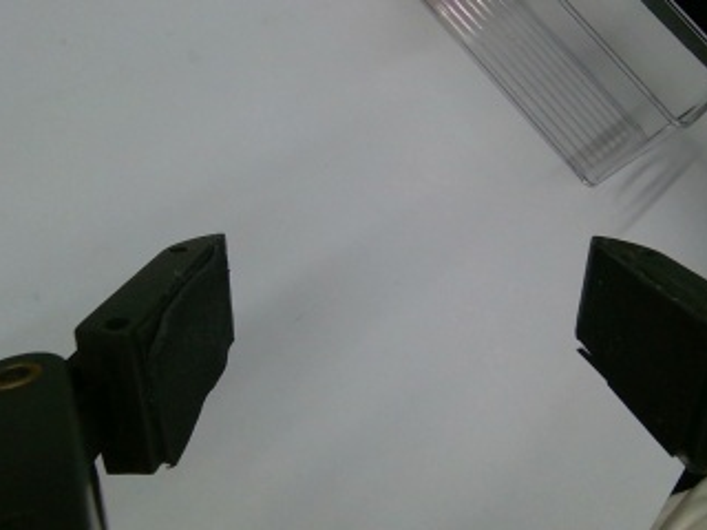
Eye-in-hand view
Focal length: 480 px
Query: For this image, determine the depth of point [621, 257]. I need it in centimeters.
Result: 8.7
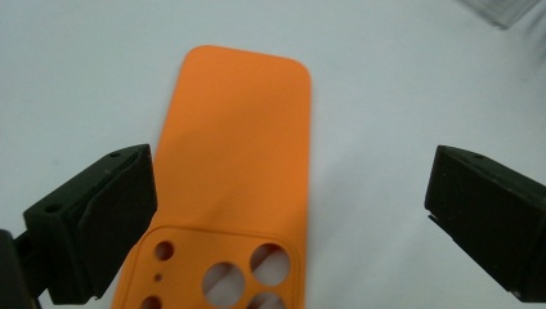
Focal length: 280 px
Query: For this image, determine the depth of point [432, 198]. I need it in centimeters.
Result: 8.9
